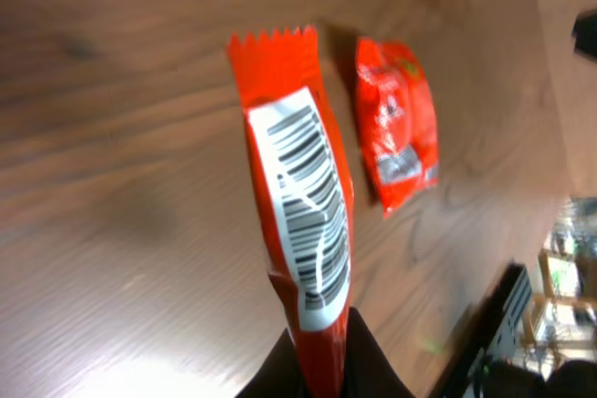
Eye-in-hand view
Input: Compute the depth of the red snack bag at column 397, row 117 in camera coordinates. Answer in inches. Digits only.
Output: 13.0
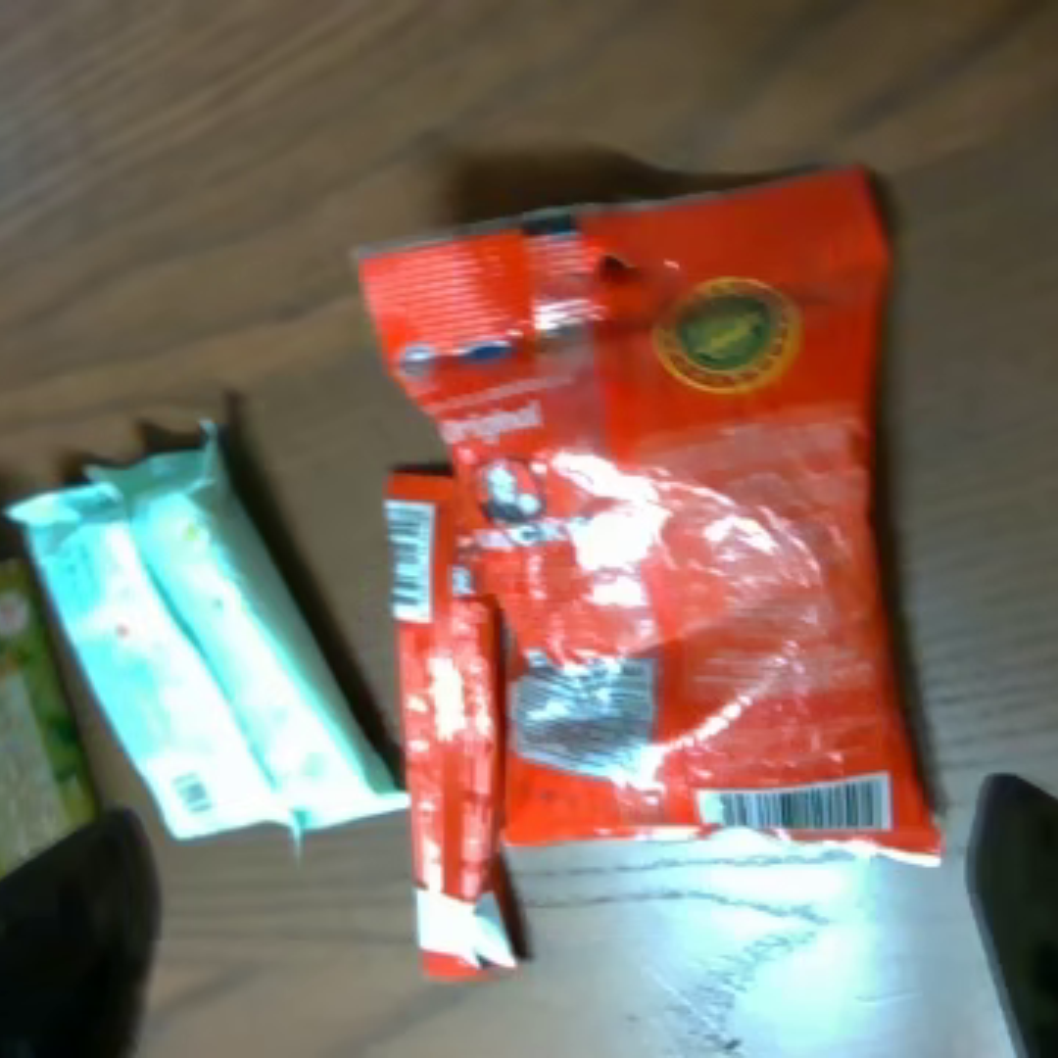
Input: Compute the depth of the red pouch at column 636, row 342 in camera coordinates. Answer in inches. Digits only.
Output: 8.1
